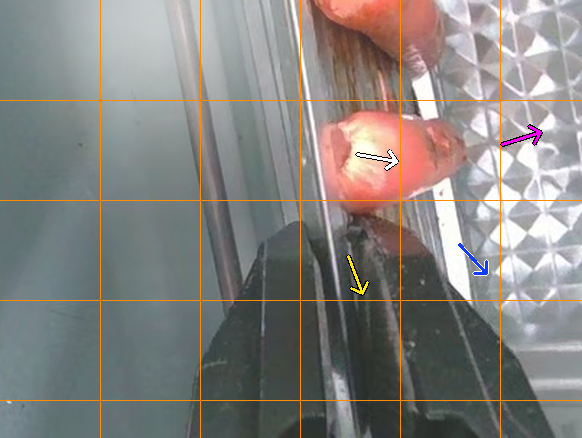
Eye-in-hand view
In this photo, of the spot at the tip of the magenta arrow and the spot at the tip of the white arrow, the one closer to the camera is the spot at the tip of the white arrow.
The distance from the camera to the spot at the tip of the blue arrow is 23.5 cm.
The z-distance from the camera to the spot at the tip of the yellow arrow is 8.2 cm.
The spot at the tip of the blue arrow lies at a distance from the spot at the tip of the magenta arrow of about 6.0 cm.
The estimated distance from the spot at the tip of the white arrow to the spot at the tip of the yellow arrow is 2.3 cm.
